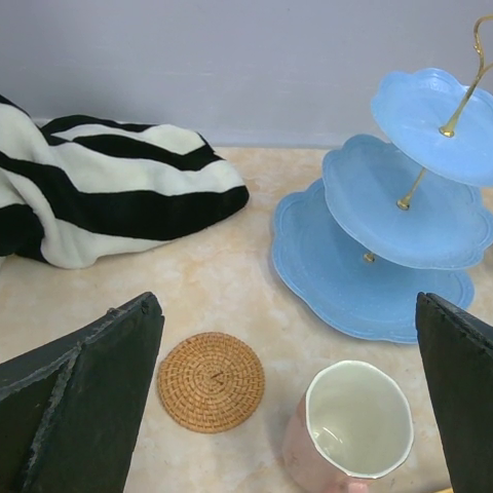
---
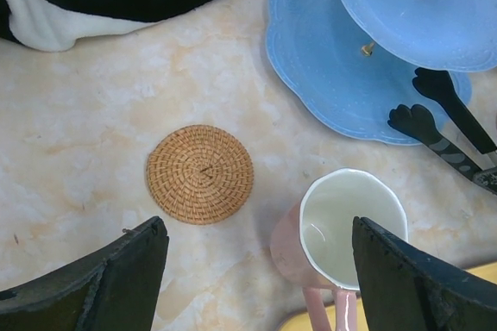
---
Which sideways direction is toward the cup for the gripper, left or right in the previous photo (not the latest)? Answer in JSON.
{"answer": "right"}
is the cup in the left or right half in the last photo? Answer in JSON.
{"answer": "right"}
